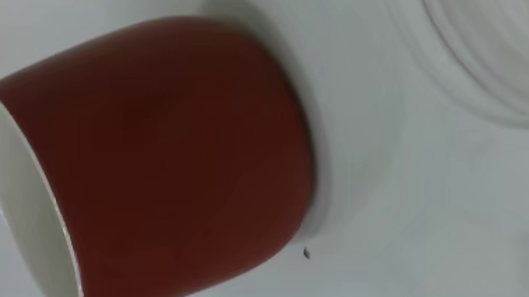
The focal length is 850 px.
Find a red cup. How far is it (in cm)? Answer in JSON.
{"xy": [149, 153], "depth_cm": 24.9}
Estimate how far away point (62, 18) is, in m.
0.439
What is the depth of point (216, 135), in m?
0.260
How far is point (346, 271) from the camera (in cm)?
29.4
